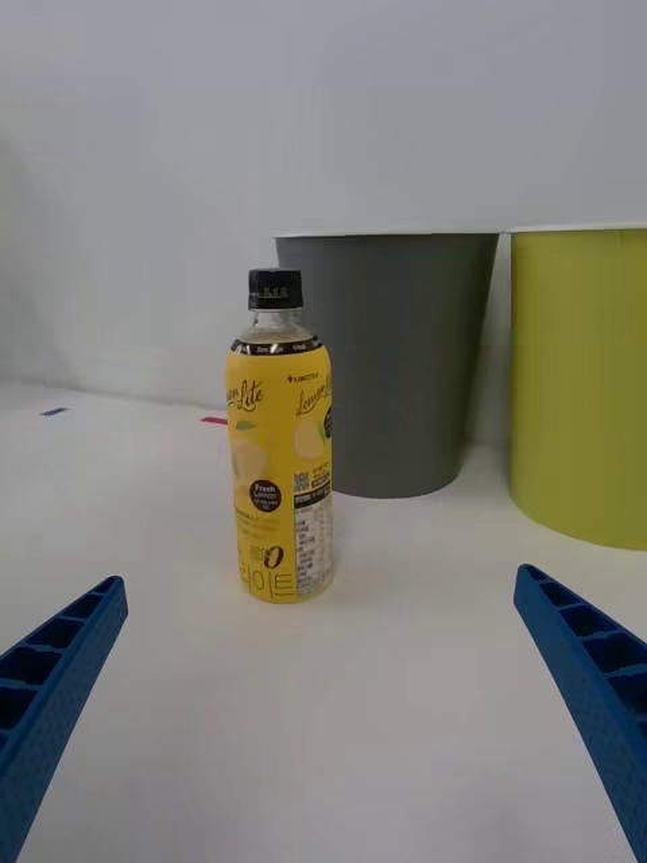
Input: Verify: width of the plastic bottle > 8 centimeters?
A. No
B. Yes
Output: A
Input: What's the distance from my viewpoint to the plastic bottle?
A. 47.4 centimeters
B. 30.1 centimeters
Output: B
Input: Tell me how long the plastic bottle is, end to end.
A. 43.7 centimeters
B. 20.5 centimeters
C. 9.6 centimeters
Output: B
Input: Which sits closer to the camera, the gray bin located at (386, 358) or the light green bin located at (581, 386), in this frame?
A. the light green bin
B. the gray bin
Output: A
